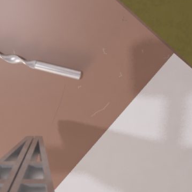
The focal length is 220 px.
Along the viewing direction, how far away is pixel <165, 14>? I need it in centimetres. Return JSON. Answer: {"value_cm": 106.6}
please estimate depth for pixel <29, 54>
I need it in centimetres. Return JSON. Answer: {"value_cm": 15.0}
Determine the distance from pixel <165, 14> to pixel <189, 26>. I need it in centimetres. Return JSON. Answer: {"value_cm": 13.3}
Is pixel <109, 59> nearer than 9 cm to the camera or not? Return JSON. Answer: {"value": false}
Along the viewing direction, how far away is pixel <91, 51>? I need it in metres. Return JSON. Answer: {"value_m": 0.154}
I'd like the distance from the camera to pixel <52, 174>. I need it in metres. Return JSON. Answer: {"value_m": 0.179}
